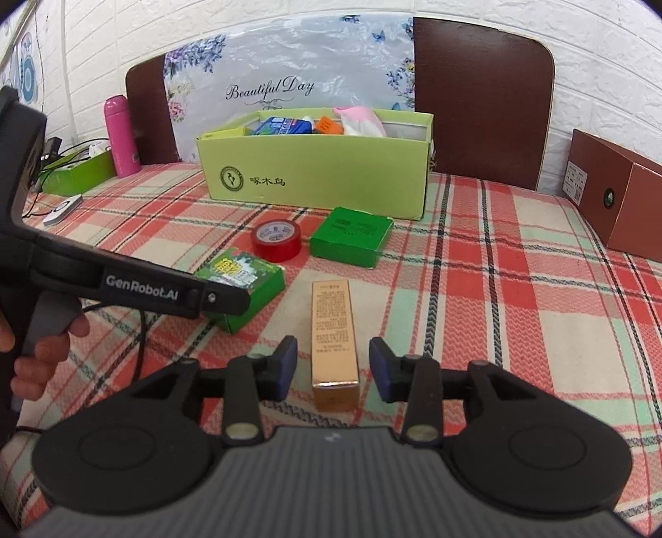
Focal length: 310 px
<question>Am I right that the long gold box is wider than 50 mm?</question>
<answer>No</answer>
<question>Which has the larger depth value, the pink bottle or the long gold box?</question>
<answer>The pink bottle is more distant.</answer>
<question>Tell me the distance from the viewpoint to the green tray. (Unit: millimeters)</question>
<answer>That's 484 mm.</answer>
